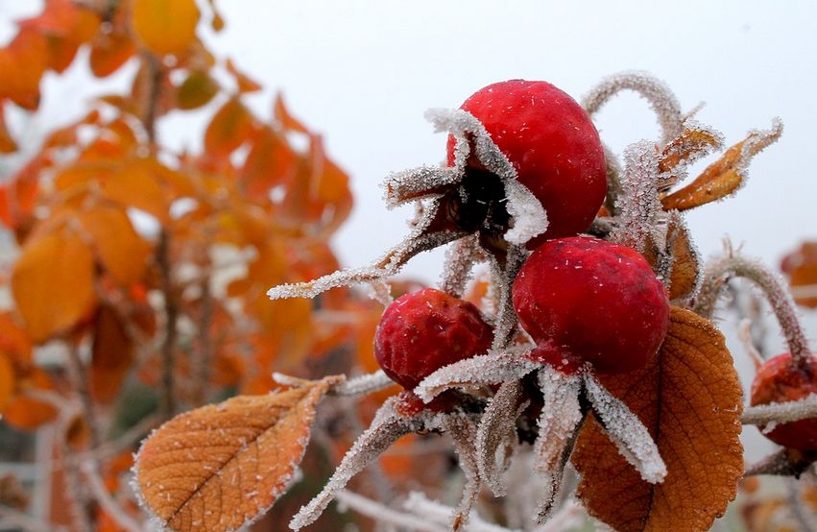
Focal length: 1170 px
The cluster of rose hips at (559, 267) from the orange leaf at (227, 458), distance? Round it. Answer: 7cm
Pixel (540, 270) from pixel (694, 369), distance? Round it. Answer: 3cm
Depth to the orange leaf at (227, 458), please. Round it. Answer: 19cm
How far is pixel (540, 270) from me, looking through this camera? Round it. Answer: 16cm
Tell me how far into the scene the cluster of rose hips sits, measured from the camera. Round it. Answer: 16cm
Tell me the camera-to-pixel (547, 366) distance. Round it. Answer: 16cm
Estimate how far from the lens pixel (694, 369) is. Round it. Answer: 17cm
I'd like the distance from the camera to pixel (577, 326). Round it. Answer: 15cm
